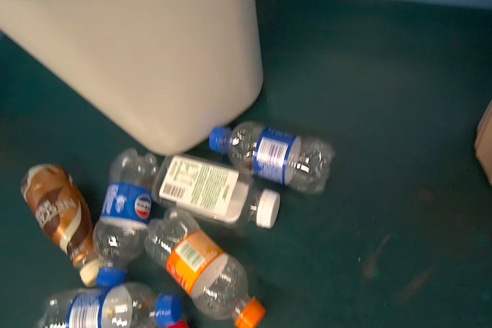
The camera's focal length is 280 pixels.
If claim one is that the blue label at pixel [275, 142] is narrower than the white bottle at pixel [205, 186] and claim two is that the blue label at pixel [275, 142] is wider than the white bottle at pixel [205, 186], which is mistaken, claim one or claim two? Claim two
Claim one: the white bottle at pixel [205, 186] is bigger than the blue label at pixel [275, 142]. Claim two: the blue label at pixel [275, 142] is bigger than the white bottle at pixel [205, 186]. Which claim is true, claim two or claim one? Claim one
